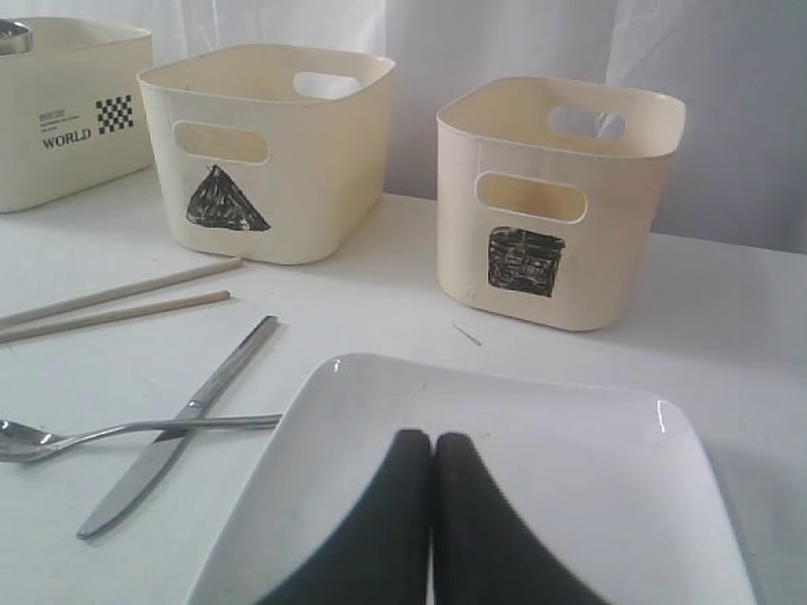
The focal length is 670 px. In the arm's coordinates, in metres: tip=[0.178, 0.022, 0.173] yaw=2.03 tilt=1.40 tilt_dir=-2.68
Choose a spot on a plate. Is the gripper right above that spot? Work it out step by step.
Plate: at (601, 467)
Where the gripper would land: below the image
Error right in the image ≈ 0.103 m
Error up in the image ≈ 0.191 m
Image right, in the arm's axes = (cos(yaw), sin(yaw)) = (cos(2.03), sin(2.03)) = (-0.443, 0.896)
Image up, in the arm's axes = (-sin(yaw), cos(yaw)) = (-0.896, -0.443)
Move = error right × image right + error up × image up = 0.103 × (-0.443, 0.896) + 0.191 × (-0.896, -0.443) = (-0.217, 0.008) m
Goal = tip + move = (0.178, 0.022) + (-0.217, 0.008) = (-0.039, 0.030) m
Length of the move = √((-0.217)² + 0.008²) = 0.217 m
Lined up (within 0.02 m)? 0.217 ≥ 0.02, so no
